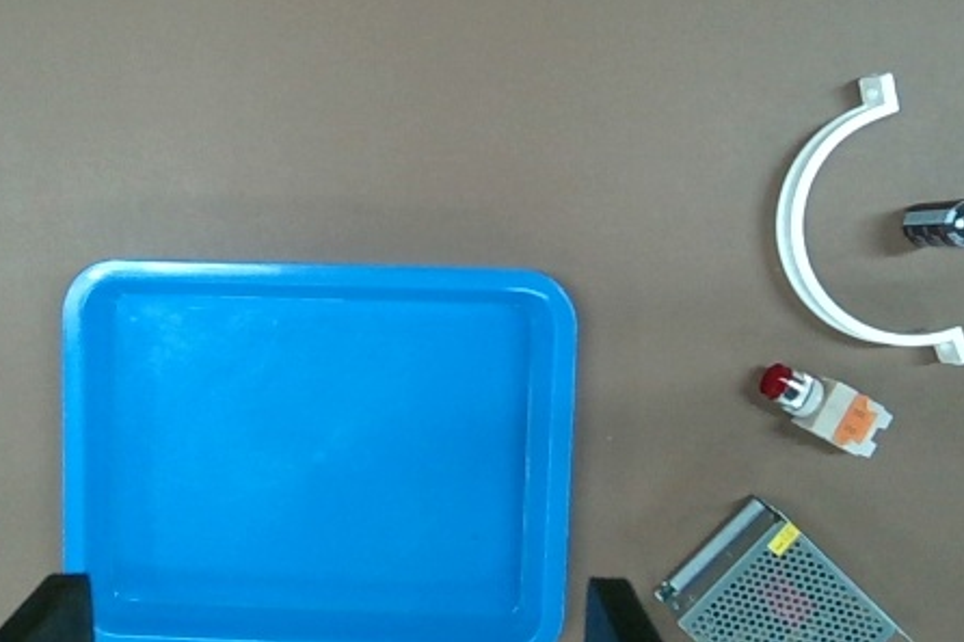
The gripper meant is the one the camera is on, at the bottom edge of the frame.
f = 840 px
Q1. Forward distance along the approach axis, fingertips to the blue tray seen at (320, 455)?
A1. approximately 40.6 centimetres

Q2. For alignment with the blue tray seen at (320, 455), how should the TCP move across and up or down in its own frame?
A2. 3.9 centimetres to the left / 7.5 centimetres down

